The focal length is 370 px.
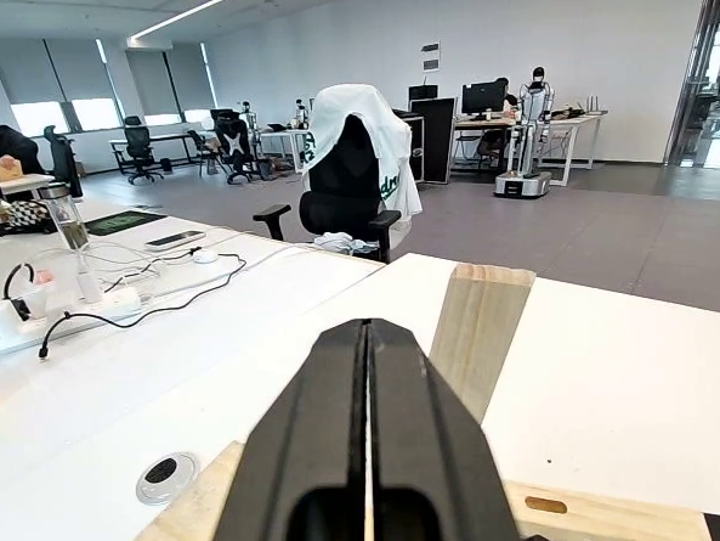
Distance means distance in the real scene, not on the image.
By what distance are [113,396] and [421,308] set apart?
0.400m

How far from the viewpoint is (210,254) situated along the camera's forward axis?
2.446 ft

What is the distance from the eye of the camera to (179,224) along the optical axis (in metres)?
0.930

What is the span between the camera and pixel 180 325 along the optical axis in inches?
20.74

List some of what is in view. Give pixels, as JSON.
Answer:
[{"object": "white garment", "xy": [357, 101]}]

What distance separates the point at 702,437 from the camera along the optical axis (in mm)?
318

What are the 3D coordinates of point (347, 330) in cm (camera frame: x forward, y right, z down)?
(8.5, -0.3, 1.4)

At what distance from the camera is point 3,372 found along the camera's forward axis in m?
0.449

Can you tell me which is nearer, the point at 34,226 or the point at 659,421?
the point at 659,421

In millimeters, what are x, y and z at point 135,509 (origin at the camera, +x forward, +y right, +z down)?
(285, -183, 195)

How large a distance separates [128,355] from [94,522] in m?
0.230

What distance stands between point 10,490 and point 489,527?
0.442 meters

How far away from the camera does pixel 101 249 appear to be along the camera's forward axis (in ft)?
2.663

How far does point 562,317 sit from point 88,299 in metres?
0.725

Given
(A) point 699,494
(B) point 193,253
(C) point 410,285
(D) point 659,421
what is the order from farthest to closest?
(B) point 193,253 > (C) point 410,285 > (D) point 659,421 > (A) point 699,494

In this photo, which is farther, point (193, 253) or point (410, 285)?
point (193, 253)

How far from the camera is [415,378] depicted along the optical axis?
0.220 ft

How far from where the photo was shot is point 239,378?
41.8 cm
